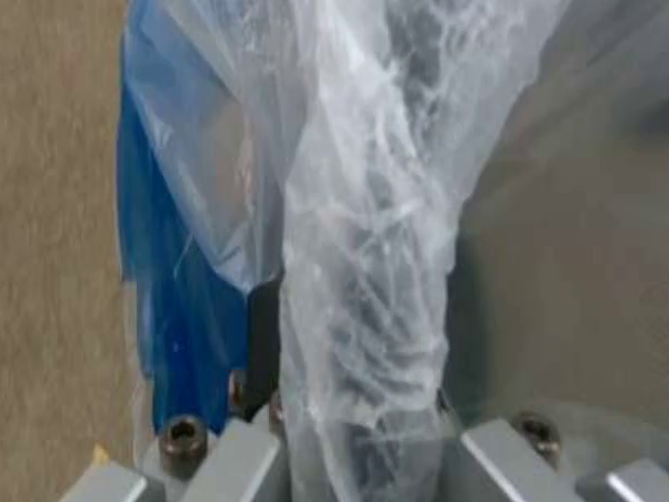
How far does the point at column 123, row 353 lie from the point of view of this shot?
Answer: about 36.9 centimetres
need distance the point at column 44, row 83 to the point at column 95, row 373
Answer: about 17.0 centimetres
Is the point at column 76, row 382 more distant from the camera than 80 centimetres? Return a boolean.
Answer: false
